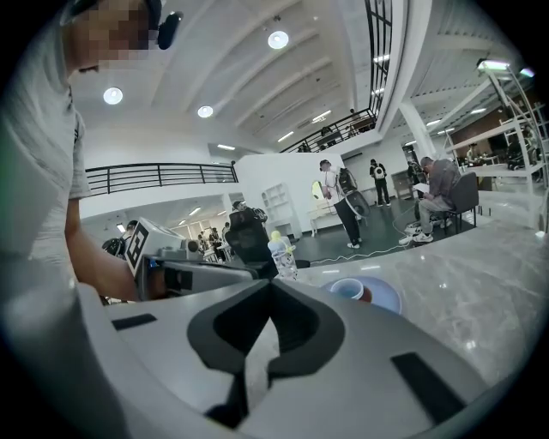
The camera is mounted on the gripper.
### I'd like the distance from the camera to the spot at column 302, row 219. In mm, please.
Roughly 4188 mm from the viewpoint.

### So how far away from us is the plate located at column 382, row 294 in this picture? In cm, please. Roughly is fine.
About 25 cm.

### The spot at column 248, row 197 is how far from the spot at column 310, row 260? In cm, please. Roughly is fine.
Looks like 367 cm.

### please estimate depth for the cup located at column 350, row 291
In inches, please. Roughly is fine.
About 11 in.

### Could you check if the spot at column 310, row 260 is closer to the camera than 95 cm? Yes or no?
No

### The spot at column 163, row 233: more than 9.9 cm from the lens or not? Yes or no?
Yes

